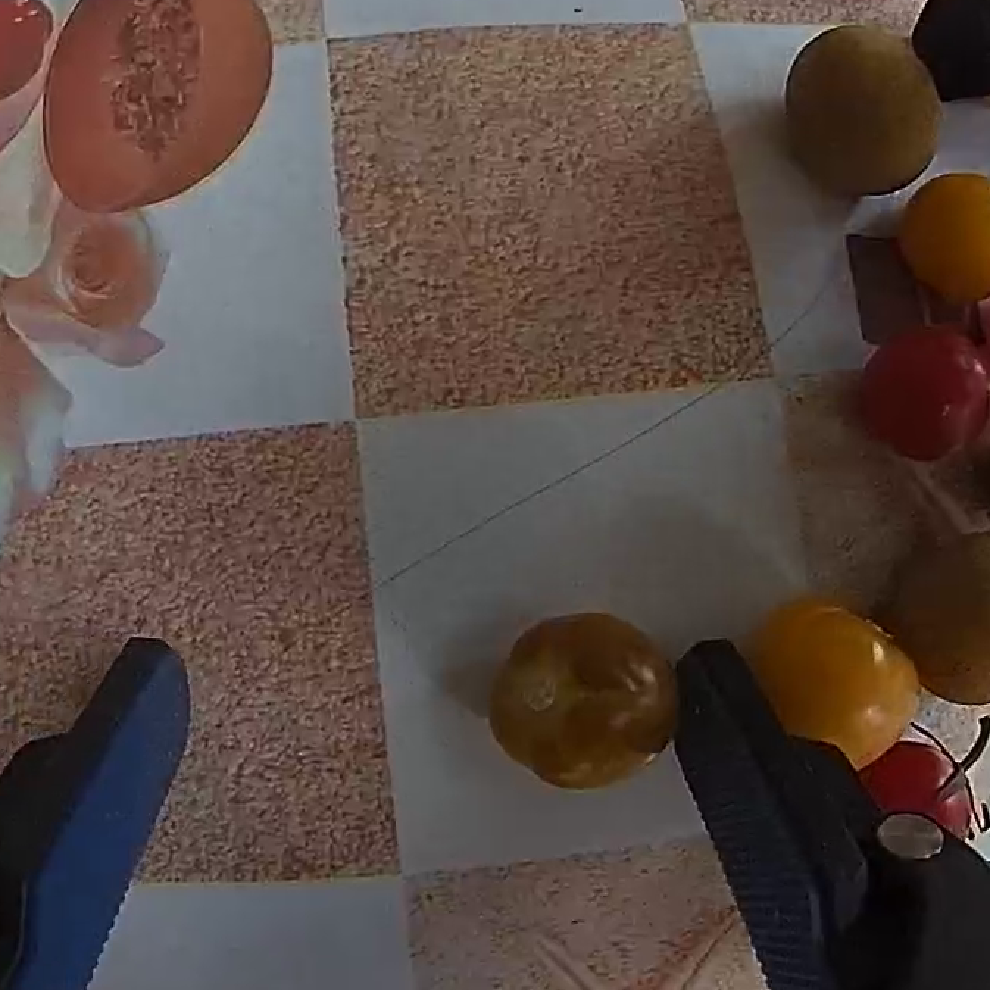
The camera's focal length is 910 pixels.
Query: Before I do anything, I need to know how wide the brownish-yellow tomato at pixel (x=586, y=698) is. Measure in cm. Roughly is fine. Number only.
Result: 2
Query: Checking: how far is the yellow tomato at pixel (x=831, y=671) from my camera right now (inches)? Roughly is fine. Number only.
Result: 4
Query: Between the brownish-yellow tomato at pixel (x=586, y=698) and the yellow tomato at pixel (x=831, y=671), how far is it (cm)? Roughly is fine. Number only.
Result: 3
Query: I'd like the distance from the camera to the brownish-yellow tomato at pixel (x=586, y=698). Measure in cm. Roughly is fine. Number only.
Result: 10
